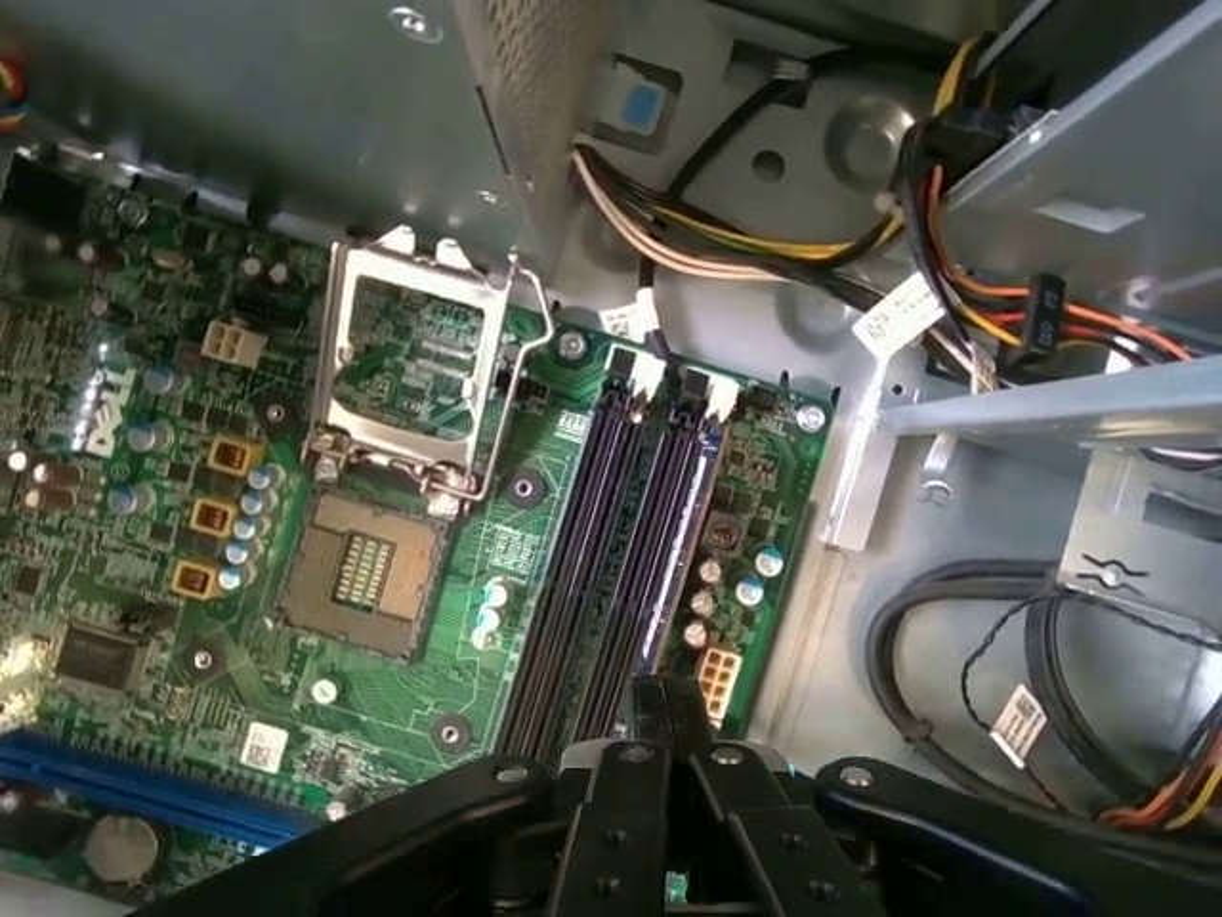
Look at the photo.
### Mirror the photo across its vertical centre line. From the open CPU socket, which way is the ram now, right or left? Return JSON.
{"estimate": "left"}

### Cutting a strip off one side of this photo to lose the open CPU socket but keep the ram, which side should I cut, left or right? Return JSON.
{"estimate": "left"}

